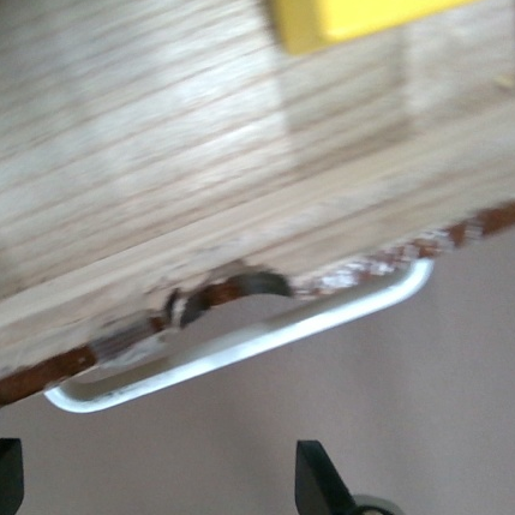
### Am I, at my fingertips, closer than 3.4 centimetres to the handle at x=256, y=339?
no

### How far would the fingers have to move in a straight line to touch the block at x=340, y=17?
154 millimetres

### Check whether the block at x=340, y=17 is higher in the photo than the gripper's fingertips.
yes

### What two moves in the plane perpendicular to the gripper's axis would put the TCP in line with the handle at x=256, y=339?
37 millimetres right, 41 millimetres up

